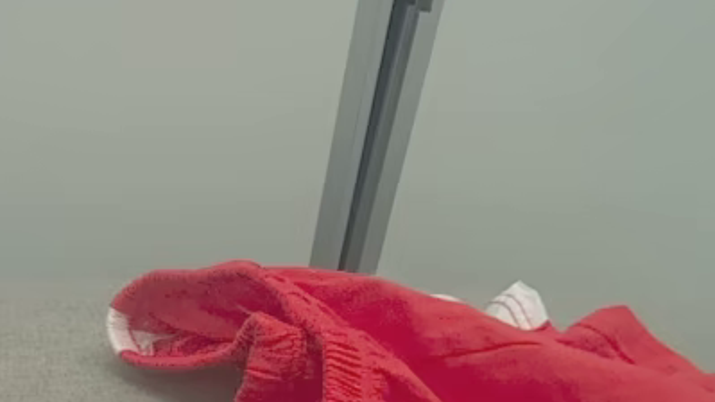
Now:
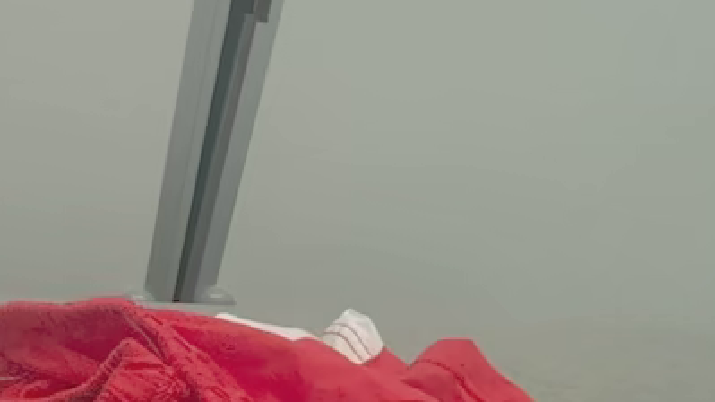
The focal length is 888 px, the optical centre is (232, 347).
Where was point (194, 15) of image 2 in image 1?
[359, 9]
